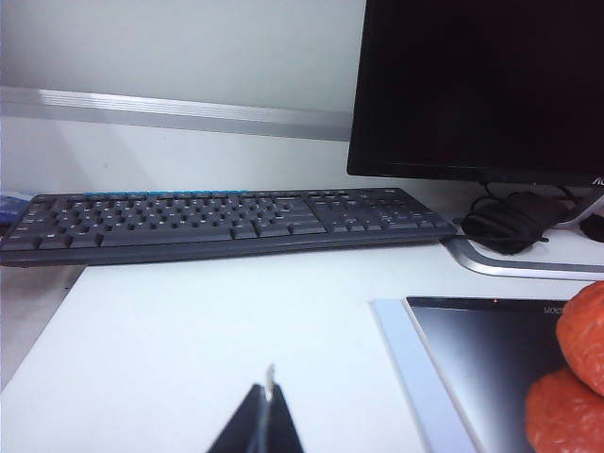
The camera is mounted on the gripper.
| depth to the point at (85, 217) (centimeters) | 42.3 |
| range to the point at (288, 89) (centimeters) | 57.7 |
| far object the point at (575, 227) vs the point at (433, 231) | point at (575, 227) |
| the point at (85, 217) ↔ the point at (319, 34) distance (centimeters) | 35.6 |
